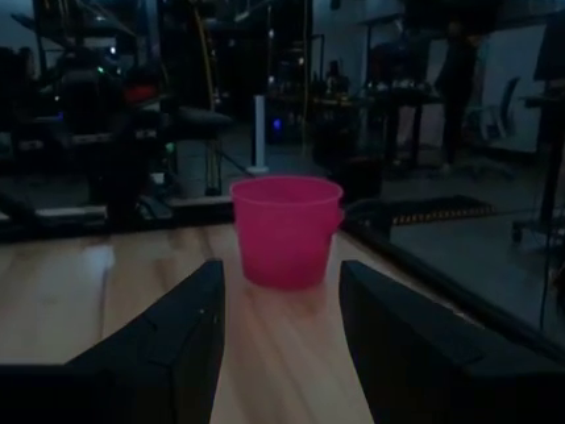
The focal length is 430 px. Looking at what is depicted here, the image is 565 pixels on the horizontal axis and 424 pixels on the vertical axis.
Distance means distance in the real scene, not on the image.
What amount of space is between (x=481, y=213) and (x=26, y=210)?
12.405ft

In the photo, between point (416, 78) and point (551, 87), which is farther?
point (416, 78)

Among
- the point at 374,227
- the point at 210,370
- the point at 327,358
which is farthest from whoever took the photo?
the point at 374,227

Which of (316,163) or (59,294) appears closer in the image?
(59,294)

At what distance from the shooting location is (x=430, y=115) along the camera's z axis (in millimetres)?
4869

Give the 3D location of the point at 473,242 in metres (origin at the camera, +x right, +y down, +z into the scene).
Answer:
(1.329, 0.215, 3.110)

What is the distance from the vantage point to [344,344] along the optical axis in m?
0.428

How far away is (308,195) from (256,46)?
4783 millimetres

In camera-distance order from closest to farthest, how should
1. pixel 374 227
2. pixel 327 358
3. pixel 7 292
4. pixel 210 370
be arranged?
pixel 210 370 < pixel 327 358 < pixel 7 292 < pixel 374 227

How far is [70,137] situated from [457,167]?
4977mm

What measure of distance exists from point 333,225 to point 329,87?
4.767 metres

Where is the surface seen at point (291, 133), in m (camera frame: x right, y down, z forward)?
(0.102, -0.937, 5.129)

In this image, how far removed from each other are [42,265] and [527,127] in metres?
4.745

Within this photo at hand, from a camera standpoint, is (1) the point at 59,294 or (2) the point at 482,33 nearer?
(1) the point at 59,294

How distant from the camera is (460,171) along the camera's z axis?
4981 millimetres

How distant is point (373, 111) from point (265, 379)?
486.1 centimetres

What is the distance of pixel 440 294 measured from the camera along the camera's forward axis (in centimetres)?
52.9

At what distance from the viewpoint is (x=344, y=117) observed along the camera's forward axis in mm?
5023

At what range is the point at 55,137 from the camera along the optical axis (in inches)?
19.69

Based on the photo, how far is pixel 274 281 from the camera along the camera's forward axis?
52.9 centimetres

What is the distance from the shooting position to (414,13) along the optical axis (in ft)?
15.562

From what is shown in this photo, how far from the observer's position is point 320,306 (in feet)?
1.633

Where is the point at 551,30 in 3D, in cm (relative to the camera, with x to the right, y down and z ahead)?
(169.1, -114.6, 280.9)
